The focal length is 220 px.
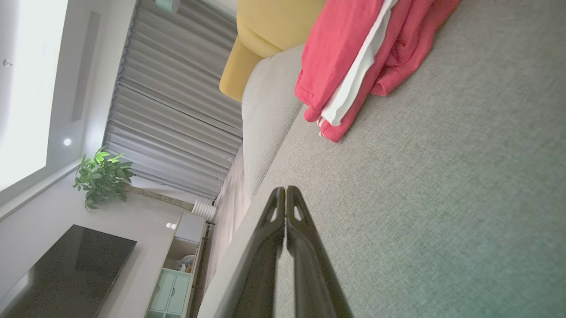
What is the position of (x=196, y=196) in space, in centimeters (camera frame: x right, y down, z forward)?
(-166.3, 37.5, 417.0)

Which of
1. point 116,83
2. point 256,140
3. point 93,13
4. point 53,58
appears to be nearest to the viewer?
point 256,140

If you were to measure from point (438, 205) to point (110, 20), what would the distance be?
421.9 centimetres

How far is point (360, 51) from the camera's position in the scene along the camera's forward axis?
188 mm

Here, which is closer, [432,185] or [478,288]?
[478,288]

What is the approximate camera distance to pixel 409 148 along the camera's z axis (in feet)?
0.509

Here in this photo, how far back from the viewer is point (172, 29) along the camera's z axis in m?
3.057

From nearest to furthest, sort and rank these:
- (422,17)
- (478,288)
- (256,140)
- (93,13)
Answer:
(478,288) → (422,17) → (256,140) → (93,13)

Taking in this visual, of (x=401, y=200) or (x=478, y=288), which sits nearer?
(x=478, y=288)

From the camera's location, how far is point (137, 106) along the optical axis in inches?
133.90

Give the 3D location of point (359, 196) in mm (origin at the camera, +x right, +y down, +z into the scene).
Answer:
(63, 17, 180)

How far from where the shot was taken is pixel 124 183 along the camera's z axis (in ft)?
10.402

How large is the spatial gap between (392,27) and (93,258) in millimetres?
3137

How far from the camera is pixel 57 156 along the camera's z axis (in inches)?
116.93

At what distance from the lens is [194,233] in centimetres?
288.4

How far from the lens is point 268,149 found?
642 mm

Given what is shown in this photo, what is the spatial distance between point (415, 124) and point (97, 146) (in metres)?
4.598

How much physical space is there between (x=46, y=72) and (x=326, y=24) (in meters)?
3.461

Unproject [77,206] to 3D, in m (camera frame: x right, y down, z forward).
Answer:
(-2.669, 0.385, 2.733)

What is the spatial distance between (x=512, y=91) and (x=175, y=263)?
124.94 inches

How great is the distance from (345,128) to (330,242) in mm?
111

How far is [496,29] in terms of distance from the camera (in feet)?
0.418

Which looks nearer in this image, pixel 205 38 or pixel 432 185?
pixel 432 185
